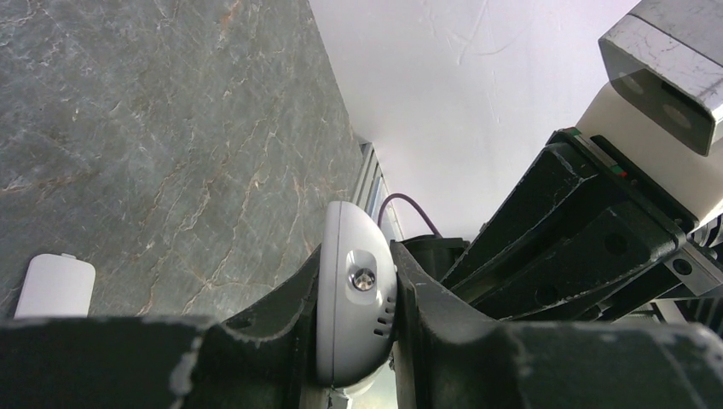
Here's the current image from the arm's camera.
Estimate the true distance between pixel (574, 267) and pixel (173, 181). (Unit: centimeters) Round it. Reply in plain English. Going straight from pixel (574, 267) to pixel (173, 181) covers 23 cm.
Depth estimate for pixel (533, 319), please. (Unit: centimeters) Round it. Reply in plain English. Along the camera's viewing axis, pixel (533, 319) is 15 cm out.
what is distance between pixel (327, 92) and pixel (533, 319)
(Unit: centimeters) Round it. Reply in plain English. Taking depth into account, pixel (327, 92) and pixel (533, 319) are 45 cm apart.
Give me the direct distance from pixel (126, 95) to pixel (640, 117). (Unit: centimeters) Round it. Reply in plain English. In the real scene, pixel (126, 95) and pixel (640, 117) are separated by 25 cm, point to point.
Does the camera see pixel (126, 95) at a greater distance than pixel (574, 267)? yes
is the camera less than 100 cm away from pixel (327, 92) yes
